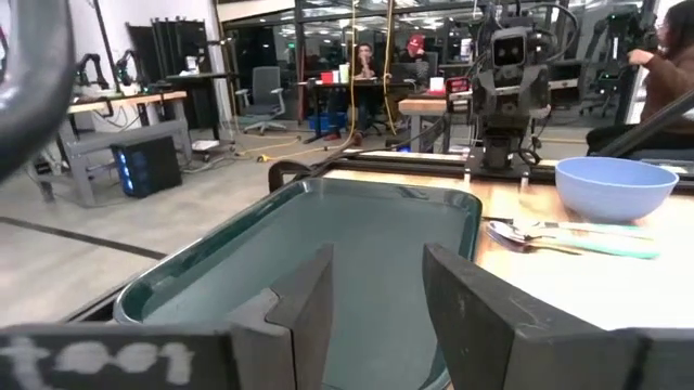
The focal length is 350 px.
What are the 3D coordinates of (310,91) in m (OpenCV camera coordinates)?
(-0.512, -1.417, 4.662)

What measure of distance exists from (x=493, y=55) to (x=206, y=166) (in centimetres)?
396.2

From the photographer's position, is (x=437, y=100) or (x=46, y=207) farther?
(x=46, y=207)

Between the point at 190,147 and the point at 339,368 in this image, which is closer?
the point at 339,368

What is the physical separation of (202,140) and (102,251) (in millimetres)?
2798

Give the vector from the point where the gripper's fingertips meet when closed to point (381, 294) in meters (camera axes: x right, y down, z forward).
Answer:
(0.025, 0.085, 0.272)

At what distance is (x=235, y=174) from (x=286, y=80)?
74.39 inches

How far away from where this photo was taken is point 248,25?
4.784 m

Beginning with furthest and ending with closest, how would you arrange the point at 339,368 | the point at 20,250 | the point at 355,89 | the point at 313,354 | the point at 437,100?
1. the point at 355,89
2. the point at 20,250
3. the point at 437,100
4. the point at 339,368
5. the point at 313,354

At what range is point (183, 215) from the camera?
275.9 cm

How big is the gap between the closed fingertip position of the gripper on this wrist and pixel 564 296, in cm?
34.5

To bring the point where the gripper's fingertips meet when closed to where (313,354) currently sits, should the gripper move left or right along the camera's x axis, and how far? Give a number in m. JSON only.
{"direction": "left", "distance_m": 0.017}

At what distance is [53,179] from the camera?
3526mm

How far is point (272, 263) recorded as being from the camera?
17.74 inches

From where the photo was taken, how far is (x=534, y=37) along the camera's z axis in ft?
1.609

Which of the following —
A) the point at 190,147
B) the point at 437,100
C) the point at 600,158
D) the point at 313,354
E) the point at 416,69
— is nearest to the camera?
the point at 313,354

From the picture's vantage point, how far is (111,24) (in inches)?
137.84

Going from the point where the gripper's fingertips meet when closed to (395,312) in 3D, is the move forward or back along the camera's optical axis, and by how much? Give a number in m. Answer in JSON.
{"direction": "forward", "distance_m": 0.244}

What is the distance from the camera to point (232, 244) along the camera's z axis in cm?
50.6

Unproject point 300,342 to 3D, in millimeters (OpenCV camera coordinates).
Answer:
(-9, 26, 62)

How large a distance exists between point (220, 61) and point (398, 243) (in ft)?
15.936

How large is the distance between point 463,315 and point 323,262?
0.035 m

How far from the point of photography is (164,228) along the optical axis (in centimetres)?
255.5

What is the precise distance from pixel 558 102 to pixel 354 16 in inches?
158.02

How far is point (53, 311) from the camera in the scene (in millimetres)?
1704

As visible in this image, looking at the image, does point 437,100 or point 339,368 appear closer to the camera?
point 339,368

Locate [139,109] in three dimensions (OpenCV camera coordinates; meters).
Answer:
(-2.048, -0.862, 3.400)
